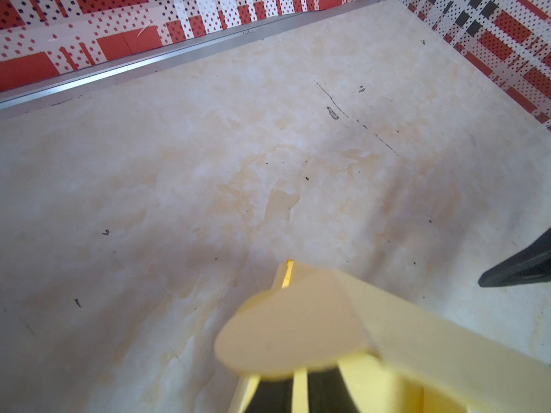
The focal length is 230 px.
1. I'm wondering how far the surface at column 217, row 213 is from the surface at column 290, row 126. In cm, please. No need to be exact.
The distance from the surface at column 290, row 126 to the surface at column 217, row 213 is 13 centimeters.
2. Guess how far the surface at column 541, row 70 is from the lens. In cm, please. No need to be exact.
The camera sees the surface at column 541, row 70 at a depth of 40 centimeters.
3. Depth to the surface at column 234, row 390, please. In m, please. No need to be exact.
The depth of the surface at column 234, row 390 is 0.17 meters.
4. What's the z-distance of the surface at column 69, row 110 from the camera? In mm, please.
Relative to the camera, the surface at column 69, row 110 sits at a depth of 236 millimeters.
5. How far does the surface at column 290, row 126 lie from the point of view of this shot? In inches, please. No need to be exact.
The surface at column 290, row 126 appears at a camera distance of 11 inches.
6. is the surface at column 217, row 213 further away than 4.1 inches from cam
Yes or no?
yes
